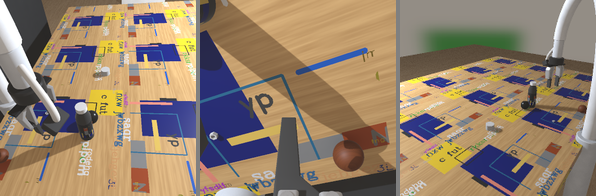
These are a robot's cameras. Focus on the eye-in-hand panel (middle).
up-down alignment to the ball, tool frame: 105 mm down
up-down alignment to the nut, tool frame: 109 mm down
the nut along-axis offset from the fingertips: 118 mm
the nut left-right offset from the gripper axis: 85 mm to the left
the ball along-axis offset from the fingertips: 78 mm
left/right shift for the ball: 94 mm to the right
